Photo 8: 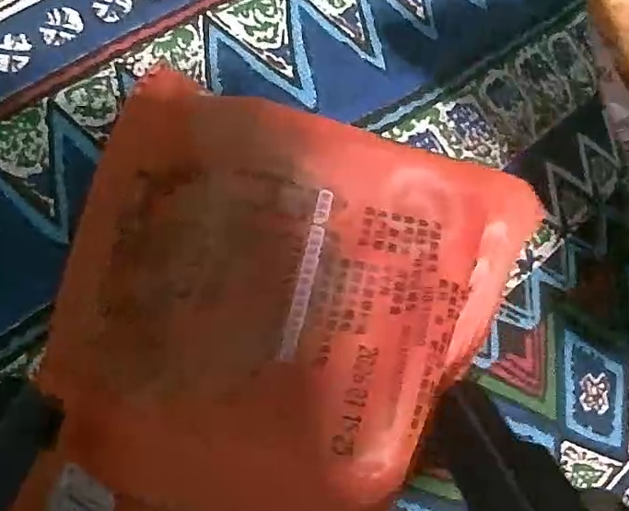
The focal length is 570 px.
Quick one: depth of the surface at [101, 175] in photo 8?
11.6 cm
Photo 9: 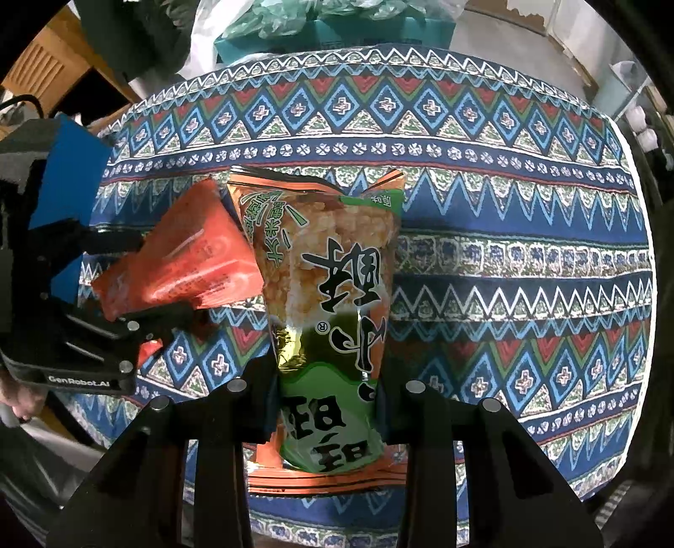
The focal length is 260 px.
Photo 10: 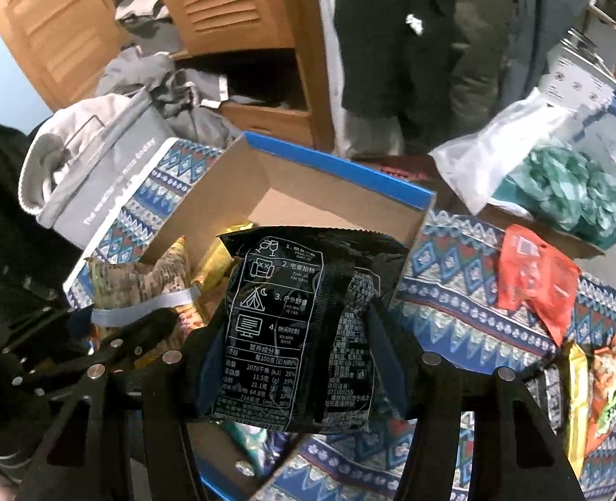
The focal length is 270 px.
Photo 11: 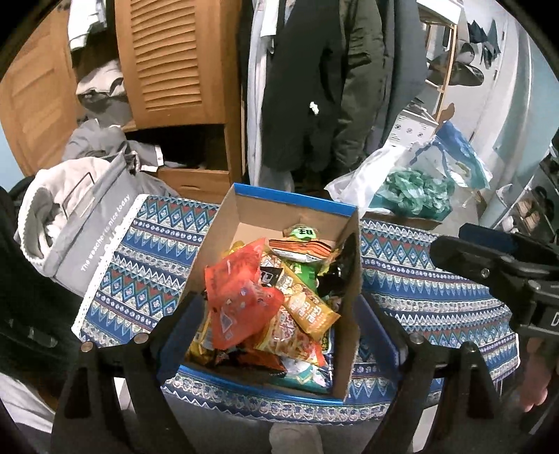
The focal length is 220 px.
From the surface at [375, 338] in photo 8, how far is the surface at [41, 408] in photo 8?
6.4 cm
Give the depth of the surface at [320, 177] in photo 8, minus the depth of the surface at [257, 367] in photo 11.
-13.9 cm
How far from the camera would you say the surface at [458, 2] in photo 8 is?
16.1 cm
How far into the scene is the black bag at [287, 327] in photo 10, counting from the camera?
9.9 cm
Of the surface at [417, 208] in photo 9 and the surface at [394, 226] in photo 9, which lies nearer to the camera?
the surface at [394, 226] in photo 9
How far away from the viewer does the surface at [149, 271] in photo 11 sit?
38.0 cm
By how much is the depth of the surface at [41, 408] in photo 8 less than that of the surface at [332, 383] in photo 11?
13.7 cm
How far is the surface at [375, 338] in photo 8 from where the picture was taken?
10.6 cm
